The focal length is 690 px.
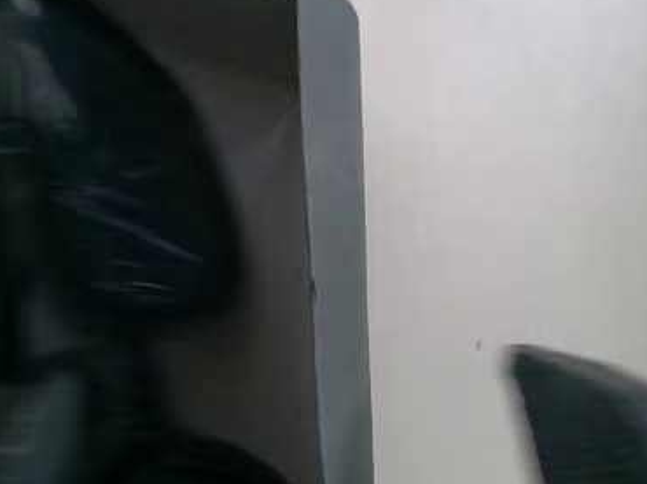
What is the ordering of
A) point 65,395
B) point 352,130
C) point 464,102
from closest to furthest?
point 65,395 → point 352,130 → point 464,102

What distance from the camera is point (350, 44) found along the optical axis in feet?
0.39

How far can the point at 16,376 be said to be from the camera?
0.280ft

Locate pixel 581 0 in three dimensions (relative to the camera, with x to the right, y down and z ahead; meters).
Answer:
(0.070, -0.066, 0.201)

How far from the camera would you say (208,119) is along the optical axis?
12.8 cm

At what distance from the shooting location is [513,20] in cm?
18.7

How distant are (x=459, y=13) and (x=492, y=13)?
0.035ft

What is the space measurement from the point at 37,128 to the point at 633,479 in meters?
0.09

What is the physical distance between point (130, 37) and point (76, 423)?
0.07 metres

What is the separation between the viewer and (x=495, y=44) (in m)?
0.18

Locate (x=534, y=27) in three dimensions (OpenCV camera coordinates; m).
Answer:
(0.055, -0.056, 0.190)

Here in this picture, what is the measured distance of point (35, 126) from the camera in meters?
0.10

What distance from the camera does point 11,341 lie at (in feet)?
0.29

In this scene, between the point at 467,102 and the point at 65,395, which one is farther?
the point at 467,102

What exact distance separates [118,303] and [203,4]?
0.06m

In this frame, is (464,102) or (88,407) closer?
(88,407)

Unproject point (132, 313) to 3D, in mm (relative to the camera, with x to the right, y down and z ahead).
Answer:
(-28, 11, 98)

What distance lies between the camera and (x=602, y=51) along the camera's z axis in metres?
0.20

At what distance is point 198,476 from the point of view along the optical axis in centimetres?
9.2

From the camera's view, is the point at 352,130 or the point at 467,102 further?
the point at 467,102

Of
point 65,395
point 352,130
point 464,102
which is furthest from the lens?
point 464,102
